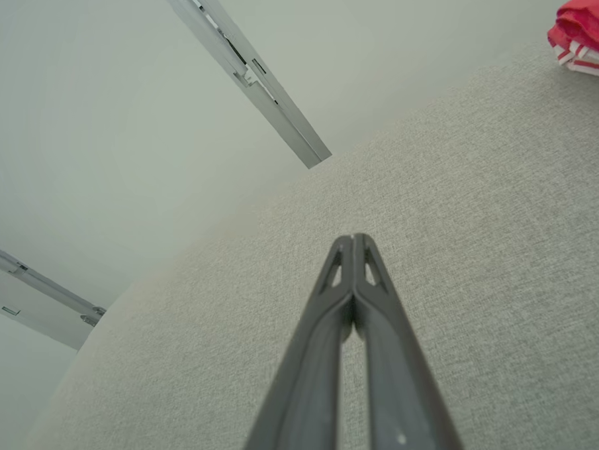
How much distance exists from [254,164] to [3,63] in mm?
551

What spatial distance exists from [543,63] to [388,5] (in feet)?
1.296

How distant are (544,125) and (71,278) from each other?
1.367 metres

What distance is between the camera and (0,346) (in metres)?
0.878

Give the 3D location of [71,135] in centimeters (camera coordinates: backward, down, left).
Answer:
(-82.4, -21.2, 53.5)

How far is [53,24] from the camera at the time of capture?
25.97 inches

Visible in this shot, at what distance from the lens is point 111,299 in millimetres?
1237

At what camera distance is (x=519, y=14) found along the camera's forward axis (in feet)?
1.764

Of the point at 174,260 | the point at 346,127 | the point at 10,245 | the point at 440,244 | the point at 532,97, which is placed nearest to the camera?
the point at 440,244

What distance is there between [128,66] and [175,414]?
0.686 m

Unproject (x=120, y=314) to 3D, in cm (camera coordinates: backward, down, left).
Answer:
(-55.8, 14.2, 28.3)

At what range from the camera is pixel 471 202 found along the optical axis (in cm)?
21.4

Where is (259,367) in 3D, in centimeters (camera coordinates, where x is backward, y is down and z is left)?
(-25.1, 10.6, 2.9)

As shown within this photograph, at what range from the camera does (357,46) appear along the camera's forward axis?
618 millimetres

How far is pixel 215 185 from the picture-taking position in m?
0.870

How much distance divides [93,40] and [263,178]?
0.434 m

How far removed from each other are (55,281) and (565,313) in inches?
56.21

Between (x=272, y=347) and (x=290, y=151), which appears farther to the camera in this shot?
(x=290, y=151)

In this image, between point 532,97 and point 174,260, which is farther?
point 174,260

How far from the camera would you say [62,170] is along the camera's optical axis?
2.925 feet

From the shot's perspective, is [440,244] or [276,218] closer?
[440,244]

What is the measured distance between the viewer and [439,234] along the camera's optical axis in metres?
0.216

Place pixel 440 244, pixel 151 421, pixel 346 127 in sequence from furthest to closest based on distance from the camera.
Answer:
pixel 346 127, pixel 151 421, pixel 440 244
